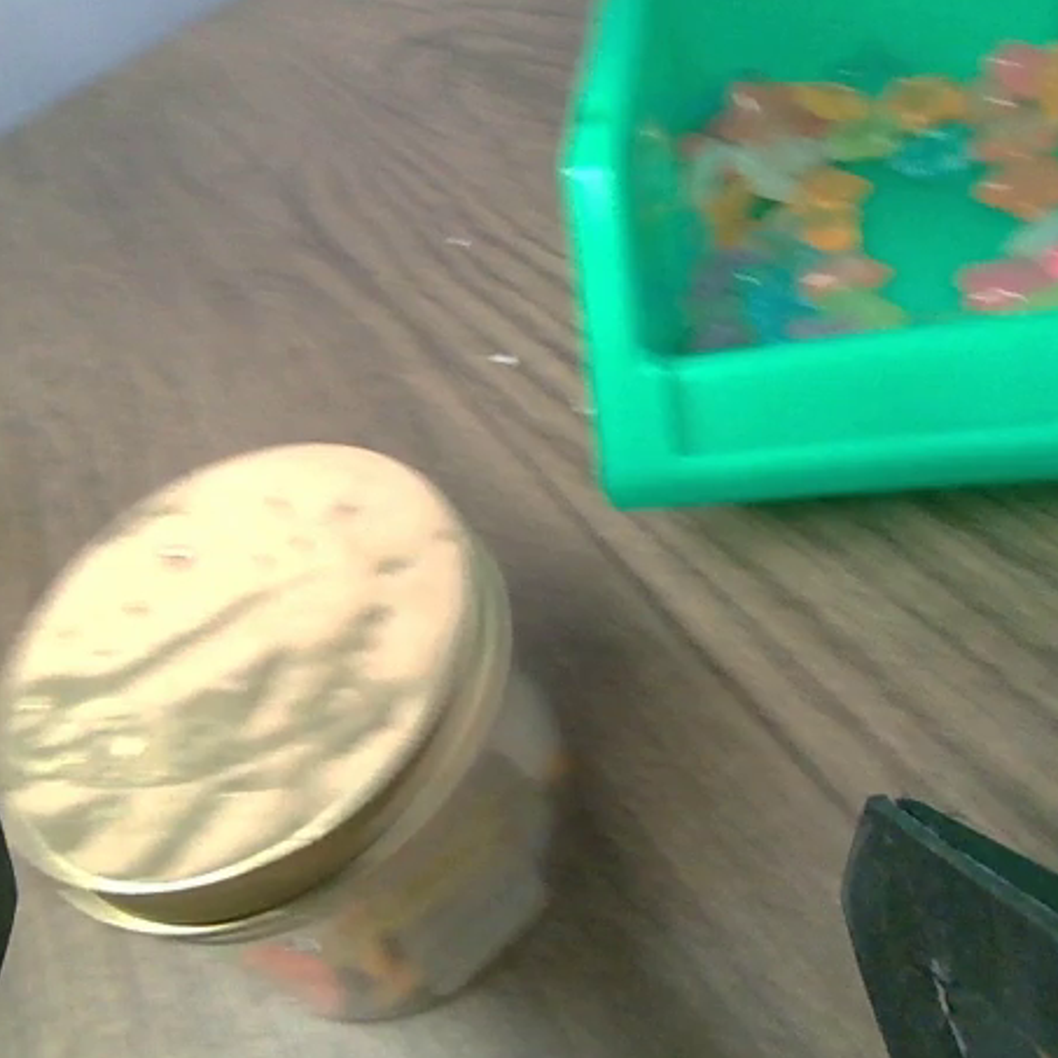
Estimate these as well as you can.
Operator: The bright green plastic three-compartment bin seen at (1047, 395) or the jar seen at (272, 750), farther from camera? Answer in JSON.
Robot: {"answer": "bright green plastic three-compartment bin"}
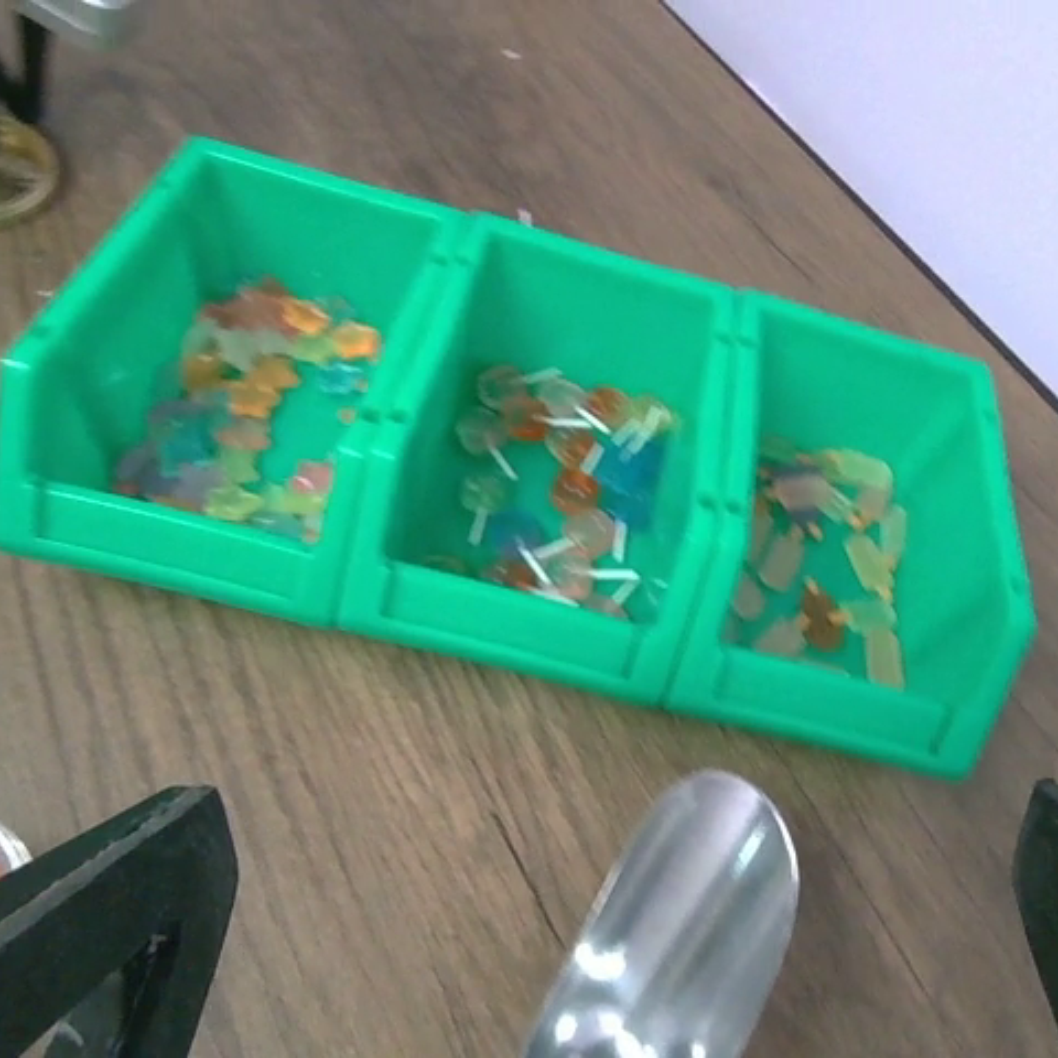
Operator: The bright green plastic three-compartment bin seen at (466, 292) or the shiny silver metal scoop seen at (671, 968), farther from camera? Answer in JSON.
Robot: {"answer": "bright green plastic three-compartment bin"}
